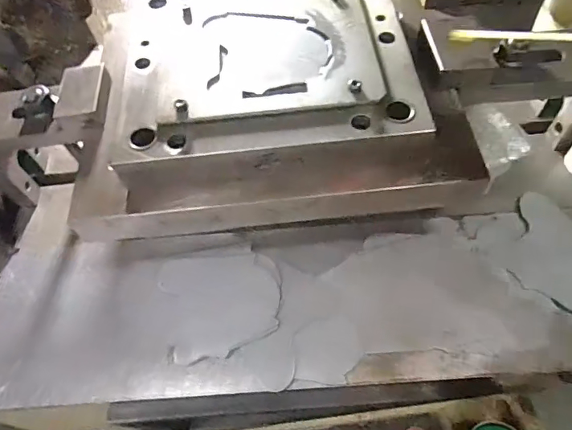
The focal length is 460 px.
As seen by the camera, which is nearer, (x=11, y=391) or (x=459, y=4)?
(x=11, y=391)

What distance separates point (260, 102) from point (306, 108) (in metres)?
0.050

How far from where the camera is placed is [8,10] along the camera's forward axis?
75.8cm

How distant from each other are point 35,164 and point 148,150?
331 millimetres

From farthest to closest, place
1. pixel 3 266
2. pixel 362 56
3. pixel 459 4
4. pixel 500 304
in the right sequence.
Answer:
pixel 459 4 → pixel 3 266 → pixel 500 304 → pixel 362 56

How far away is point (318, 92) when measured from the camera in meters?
0.467

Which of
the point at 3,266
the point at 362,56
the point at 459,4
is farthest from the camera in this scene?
the point at 459,4

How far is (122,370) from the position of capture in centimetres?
54.8

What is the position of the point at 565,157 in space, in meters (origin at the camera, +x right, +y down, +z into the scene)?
(0.408, -0.084, 0.662)

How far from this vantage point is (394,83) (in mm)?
467

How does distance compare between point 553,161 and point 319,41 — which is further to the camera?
point 553,161

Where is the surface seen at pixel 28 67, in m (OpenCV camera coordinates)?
(-0.470, -0.270, 0.813)

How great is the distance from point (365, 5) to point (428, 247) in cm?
30.6

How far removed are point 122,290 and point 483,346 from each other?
441 mm

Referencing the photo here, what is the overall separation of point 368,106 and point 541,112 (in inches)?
15.03

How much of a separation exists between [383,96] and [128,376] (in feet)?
1.409

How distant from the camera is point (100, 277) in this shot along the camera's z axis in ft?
1.950

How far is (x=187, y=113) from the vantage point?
0.464 metres

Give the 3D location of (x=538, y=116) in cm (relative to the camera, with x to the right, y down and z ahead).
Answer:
(38.4, -14.9, 68.6)

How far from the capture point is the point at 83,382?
0.541 m

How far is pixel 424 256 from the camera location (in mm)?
571

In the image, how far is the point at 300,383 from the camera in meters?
0.517
